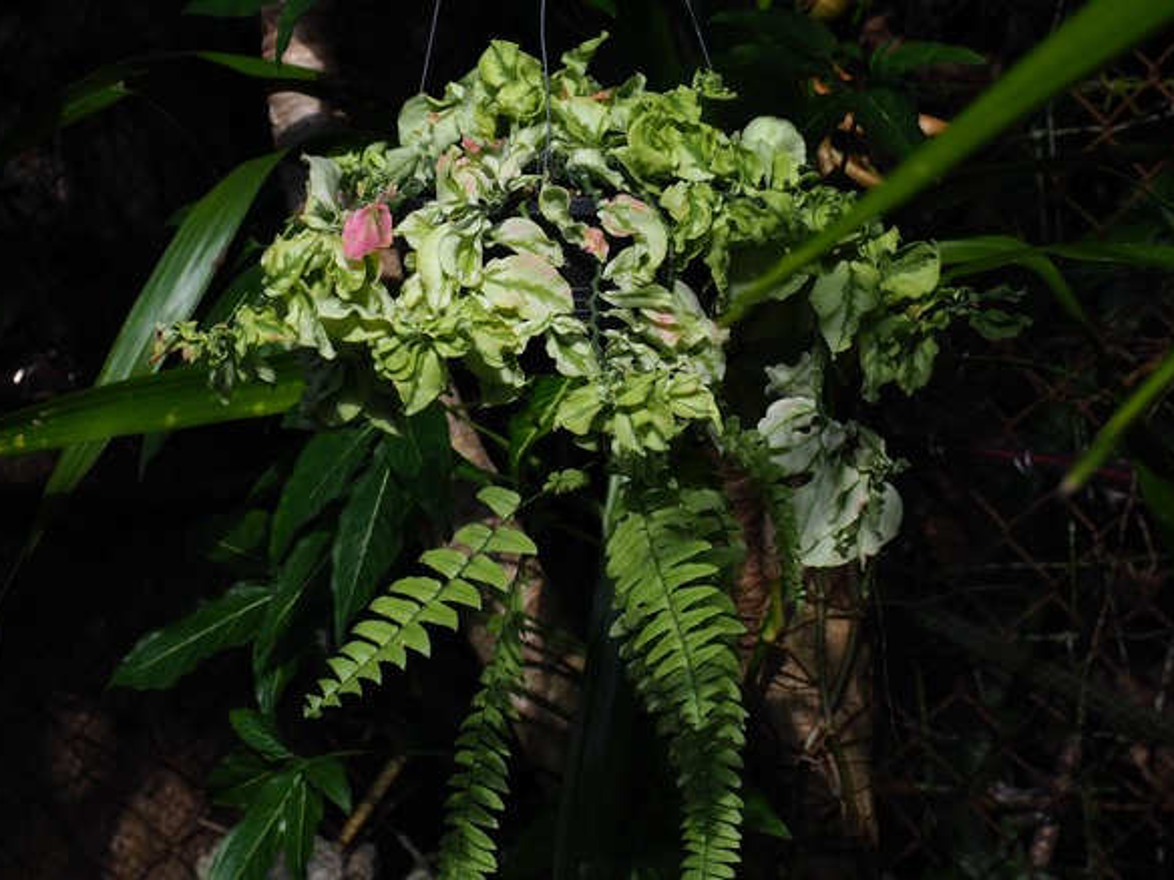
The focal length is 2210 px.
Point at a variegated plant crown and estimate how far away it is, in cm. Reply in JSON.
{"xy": [642, 286], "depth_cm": 120.8}
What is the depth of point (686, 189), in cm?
122.2
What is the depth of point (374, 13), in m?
2.025
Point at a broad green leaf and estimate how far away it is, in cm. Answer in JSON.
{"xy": [163, 304], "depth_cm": 153.8}
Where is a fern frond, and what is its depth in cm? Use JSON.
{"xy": [423, 603], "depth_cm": 127.0}
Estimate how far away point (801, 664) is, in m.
1.610
